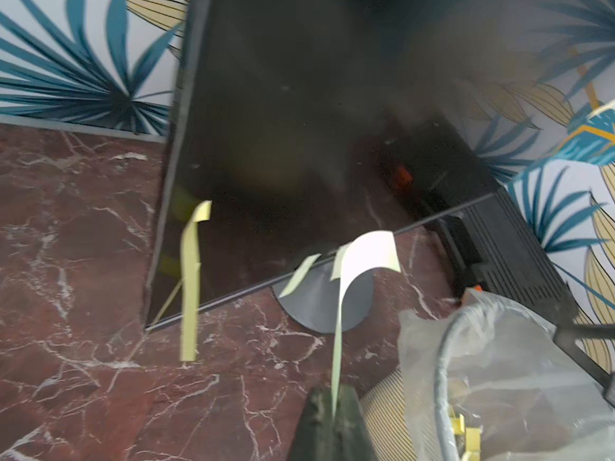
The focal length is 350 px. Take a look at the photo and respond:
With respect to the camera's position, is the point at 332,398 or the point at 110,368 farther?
the point at 110,368

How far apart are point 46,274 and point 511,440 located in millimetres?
624

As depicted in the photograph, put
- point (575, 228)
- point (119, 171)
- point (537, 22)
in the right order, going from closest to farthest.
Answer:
point (537, 22)
point (119, 171)
point (575, 228)

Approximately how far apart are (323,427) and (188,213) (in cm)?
13.9

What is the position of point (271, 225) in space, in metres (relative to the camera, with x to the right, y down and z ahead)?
(-0.025, -0.004, 0.258)

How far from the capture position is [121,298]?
506 mm

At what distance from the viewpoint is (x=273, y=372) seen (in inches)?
20.87

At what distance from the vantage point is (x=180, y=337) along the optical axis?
508mm

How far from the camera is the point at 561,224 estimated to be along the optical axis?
0.801m

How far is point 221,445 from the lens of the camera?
464 millimetres

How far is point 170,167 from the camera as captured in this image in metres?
0.153

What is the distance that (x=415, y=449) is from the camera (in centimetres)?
29.8

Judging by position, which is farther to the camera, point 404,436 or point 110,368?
point 110,368

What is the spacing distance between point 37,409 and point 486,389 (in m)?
0.524

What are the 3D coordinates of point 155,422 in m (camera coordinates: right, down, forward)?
(-0.178, 0.209, 0.452)

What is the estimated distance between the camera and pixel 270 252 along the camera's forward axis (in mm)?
311

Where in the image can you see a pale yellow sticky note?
(363, 257)

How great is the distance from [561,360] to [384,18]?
1.353 feet
